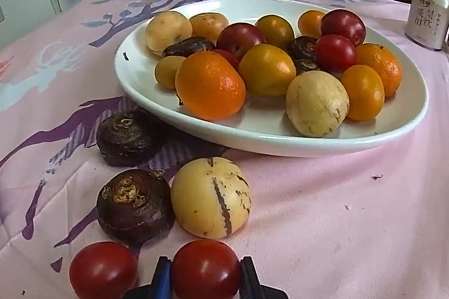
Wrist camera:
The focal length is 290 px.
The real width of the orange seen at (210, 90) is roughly 3.8 centimeters.
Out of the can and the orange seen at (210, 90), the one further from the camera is the can.
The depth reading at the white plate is 18.5 centimeters.
